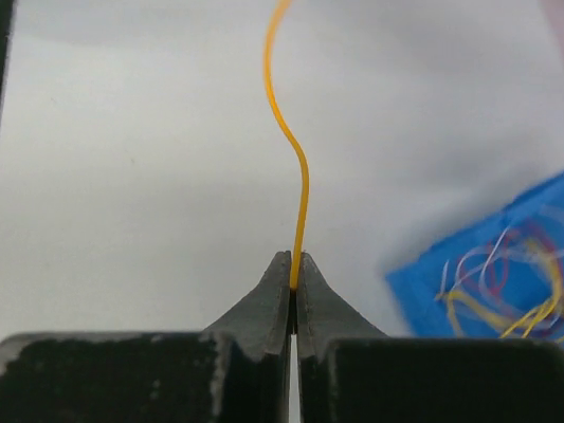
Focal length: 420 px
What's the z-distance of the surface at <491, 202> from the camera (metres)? 0.460
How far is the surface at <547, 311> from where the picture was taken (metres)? 0.407
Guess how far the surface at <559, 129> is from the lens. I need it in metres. 0.539
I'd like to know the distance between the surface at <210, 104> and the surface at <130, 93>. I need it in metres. 0.072
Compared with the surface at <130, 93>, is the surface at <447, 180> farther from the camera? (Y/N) Y.
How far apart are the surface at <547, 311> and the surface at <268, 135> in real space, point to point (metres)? 0.334
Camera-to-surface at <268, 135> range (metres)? 0.409
